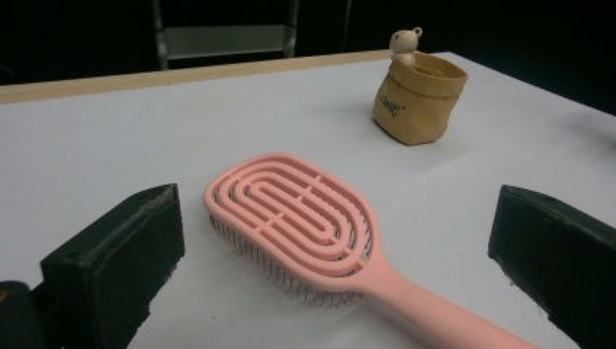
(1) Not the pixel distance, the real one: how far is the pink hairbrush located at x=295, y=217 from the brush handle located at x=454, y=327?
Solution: 99 millimetres
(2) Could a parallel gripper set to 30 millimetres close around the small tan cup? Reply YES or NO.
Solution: NO
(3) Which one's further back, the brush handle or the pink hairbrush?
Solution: the pink hairbrush
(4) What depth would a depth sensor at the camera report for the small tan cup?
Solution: 304 millimetres
